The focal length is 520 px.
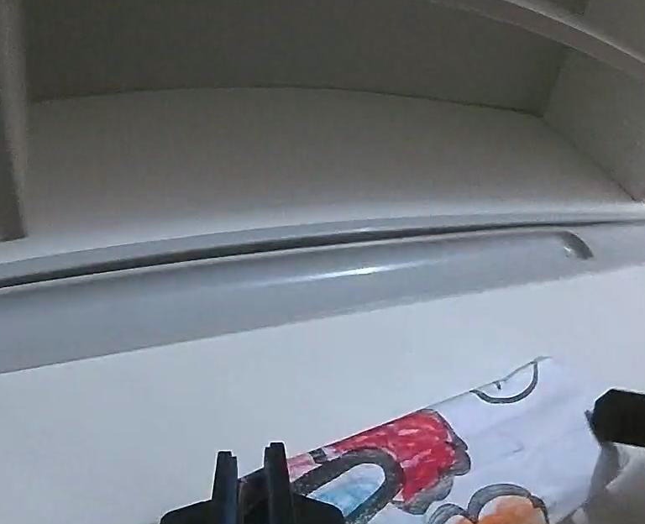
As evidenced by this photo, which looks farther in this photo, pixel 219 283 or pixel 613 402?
pixel 219 283

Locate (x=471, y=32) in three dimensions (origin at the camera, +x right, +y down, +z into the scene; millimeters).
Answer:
(129, -195, 393)

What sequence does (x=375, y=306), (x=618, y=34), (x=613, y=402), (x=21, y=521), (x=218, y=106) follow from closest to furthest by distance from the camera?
(x=21, y=521) < (x=613, y=402) < (x=375, y=306) < (x=218, y=106) < (x=618, y=34)

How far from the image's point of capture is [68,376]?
0.151 m

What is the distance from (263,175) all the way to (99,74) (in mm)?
134

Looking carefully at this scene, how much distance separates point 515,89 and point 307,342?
385mm

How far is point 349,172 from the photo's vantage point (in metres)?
0.285

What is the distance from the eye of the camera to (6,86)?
0.504 ft

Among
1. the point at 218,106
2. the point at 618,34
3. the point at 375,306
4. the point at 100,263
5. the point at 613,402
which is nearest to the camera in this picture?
the point at 613,402

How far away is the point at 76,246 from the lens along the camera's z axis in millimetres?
192

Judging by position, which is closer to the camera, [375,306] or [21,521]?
[21,521]

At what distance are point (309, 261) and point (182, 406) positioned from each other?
0.297 ft

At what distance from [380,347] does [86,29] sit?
0.249 meters

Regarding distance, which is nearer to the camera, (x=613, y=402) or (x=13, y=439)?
(x=13, y=439)

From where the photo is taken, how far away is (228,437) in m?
0.151

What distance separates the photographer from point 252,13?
0.310 m

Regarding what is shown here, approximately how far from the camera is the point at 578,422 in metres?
0.165

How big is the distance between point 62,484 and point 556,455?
0.511 feet

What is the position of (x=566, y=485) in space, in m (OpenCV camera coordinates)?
(0.083, 0.069, 0.145)

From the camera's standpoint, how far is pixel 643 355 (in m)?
0.244

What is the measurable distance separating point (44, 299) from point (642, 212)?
17.78 inches

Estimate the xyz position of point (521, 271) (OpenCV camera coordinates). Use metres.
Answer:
(0.108, 0.002, 0.264)

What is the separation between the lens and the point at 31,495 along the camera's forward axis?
0.118 m
